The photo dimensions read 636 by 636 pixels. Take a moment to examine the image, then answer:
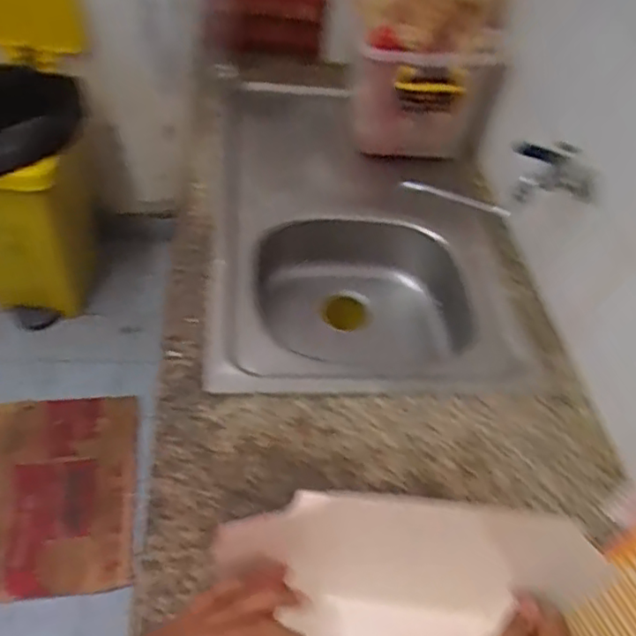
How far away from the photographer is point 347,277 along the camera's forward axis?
1209 mm

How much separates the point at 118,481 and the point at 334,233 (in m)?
0.946

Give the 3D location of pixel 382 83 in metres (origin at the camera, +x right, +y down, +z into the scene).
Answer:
(0.130, -0.475, 1.244)

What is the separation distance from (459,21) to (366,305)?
615 mm

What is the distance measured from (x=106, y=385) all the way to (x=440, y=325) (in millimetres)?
1237

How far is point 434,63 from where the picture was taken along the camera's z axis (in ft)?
3.853

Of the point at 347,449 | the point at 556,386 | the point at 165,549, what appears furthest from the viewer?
the point at 556,386

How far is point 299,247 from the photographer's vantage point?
3.892 ft

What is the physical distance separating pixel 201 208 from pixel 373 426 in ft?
1.804

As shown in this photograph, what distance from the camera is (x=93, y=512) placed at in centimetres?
158.3

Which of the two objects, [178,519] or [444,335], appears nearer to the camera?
[178,519]

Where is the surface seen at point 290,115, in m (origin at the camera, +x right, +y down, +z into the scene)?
(-0.066, -0.487, 1.478)

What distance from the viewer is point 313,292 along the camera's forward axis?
1.193 metres

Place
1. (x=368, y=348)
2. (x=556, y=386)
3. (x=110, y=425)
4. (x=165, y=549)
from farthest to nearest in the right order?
1. (x=110, y=425)
2. (x=368, y=348)
3. (x=556, y=386)
4. (x=165, y=549)

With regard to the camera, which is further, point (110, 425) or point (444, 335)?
point (110, 425)

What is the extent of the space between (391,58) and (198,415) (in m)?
0.786

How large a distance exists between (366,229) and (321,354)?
26.3cm

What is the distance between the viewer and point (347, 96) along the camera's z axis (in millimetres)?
1481

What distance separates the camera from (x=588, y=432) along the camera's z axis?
33.05 inches

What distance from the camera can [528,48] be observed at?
1.172m

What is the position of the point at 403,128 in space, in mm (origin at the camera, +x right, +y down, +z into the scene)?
(182, -404, 1309)

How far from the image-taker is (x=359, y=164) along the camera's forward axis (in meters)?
1.361

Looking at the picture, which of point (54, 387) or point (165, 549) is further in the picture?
point (54, 387)
